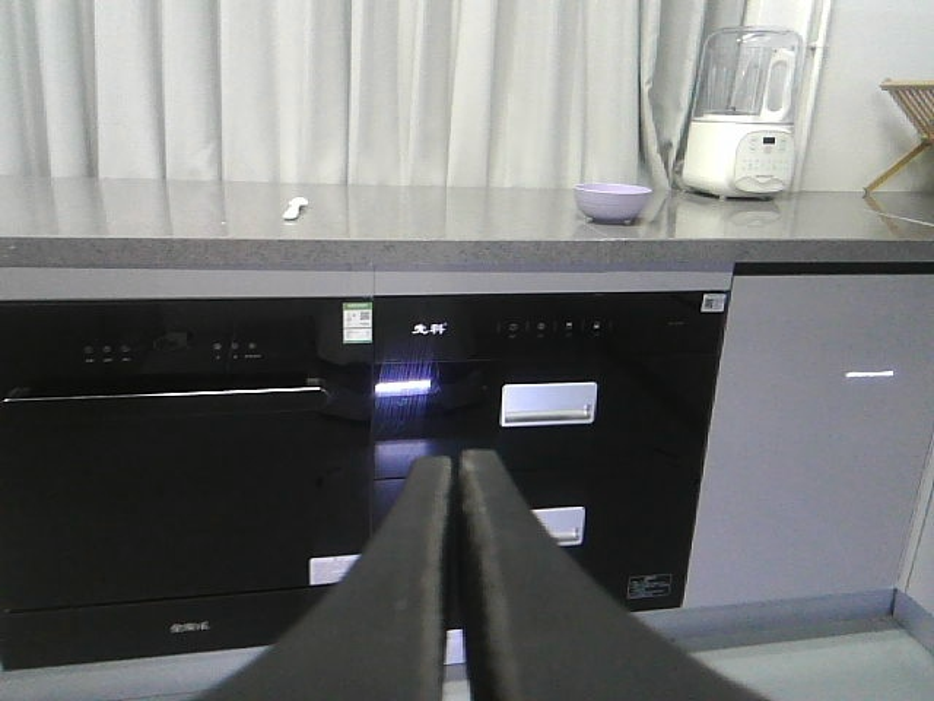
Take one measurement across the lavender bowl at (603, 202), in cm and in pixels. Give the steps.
Physical size ≈ 11.5 cm
Opposite edges: (577, 202), (645, 202)
Size in the image = 645 - 577 = 68 px
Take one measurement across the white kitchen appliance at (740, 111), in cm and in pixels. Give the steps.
Physical size ≈ 20.8 cm
Opposite edges: (693, 108), (792, 115)
Size in the image = sqrt((792 - 693)^2 + (115 - 108)^2) = 99 px
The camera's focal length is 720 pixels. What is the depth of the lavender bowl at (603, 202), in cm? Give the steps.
Distance from the camera = focal length * physical size / size in the image = 720 * 11.5 / 68 = 121.8 cm
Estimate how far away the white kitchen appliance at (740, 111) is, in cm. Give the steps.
Distance from the camera = focal length * physical size / size in the image = 720 * 20.8 / 99 = 151.3 cm
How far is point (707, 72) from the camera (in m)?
1.607
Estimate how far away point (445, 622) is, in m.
0.077
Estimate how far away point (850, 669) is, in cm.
142.4
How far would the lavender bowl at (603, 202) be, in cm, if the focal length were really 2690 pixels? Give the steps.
Distance from the camera = focal length * physical size / size in the image = 2690 * 11.5 / 68 = 454.9 cm
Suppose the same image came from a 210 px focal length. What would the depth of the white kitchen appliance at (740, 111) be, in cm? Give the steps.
Distance from the camera = focal length * physical size / size in the image = 210 * 20.8 / 99 = 44.1 cm
